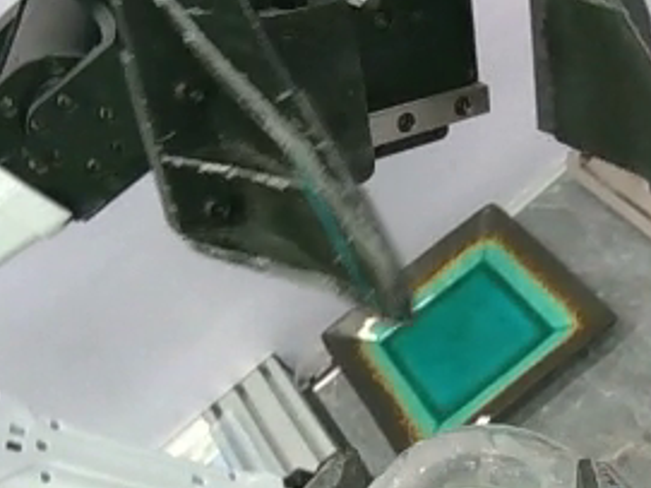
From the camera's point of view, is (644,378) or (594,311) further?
(594,311)

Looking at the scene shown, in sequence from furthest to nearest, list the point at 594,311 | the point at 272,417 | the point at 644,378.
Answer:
the point at 272,417 → the point at 594,311 → the point at 644,378

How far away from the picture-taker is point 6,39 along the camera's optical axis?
368 millimetres

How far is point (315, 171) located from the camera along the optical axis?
7.93 inches

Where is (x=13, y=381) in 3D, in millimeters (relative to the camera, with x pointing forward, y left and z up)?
(841, 261, -119)

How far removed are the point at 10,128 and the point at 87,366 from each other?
1.784 feet

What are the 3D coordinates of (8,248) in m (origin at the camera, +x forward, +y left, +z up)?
(0.390, 0.121, -0.003)

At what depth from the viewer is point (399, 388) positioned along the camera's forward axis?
80.1 cm

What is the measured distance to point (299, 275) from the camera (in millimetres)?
221

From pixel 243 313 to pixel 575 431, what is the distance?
345 millimetres

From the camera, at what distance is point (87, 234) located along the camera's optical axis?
0.808 m

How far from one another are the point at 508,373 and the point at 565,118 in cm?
50.0

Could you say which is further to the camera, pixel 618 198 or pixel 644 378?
pixel 618 198

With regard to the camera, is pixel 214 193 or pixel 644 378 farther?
pixel 644 378

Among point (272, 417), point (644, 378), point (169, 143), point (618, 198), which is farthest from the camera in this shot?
point (272, 417)

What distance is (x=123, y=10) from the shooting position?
22.5cm

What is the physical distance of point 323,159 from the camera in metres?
0.202

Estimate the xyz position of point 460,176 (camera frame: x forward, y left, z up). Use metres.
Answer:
(0.919, -0.132, 0.065)

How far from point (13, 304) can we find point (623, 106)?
0.657 metres

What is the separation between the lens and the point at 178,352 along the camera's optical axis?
893 millimetres

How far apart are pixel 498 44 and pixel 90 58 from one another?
0.608 meters

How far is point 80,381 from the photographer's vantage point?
2.845ft

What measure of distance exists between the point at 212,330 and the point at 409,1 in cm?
65.3
